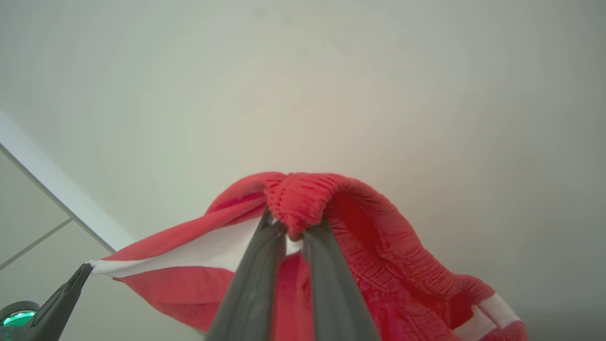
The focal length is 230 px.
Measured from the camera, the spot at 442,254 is 0.265 m away.
